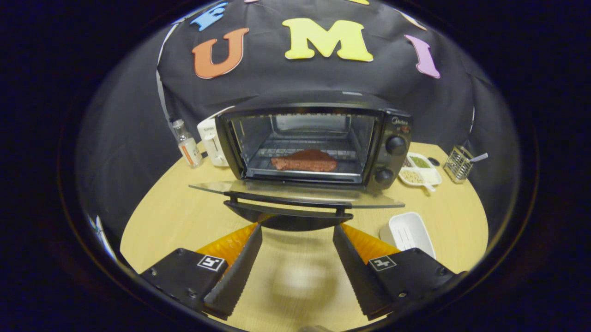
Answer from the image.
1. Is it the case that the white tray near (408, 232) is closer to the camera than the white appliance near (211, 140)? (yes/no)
Yes.
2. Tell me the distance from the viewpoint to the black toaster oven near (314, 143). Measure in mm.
About 404 millimetres.
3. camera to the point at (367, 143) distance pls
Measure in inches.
The camera is 9.3 inches from the point at (367, 143).
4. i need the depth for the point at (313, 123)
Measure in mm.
The camera is 442 millimetres from the point at (313, 123).
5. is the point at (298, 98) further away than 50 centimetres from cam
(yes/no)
No.
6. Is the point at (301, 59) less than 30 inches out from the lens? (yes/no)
Yes.
